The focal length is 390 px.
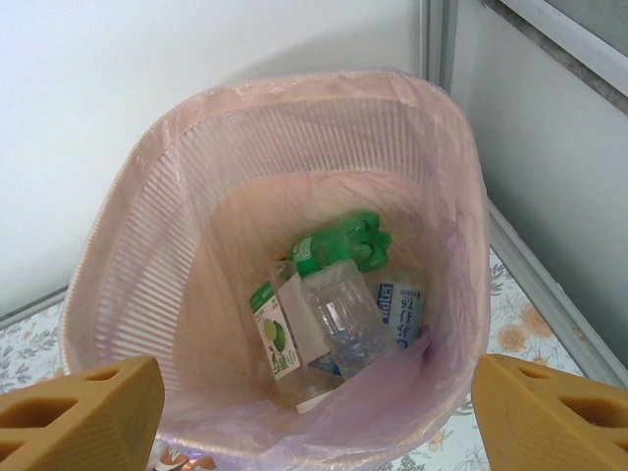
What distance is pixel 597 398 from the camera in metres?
0.071

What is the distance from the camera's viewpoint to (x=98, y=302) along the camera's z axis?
251mm

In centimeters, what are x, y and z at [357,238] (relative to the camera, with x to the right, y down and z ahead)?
(4.3, 0.4, 39.2)

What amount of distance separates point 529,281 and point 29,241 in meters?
0.703

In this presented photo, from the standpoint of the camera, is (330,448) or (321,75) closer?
(330,448)

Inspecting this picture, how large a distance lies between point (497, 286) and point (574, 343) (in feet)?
0.325

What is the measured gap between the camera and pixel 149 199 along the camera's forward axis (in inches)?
11.87

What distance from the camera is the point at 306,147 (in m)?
0.340

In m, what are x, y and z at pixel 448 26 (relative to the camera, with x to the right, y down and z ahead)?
(0.161, -0.251, 0.461)

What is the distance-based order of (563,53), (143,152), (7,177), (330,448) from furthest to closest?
(7,177) > (563,53) > (143,152) > (330,448)

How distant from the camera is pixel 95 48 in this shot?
40.4 centimetres

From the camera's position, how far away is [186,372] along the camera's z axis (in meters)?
0.317

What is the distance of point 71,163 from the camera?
1.637ft

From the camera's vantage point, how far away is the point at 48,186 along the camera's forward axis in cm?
51.4

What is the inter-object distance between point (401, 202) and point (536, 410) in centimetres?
31.8

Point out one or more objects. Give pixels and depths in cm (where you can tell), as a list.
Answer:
- squarish clear bottle [339, 319]
- green bottle [342, 245]: 39.9 cm

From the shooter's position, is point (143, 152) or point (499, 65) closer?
point (143, 152)
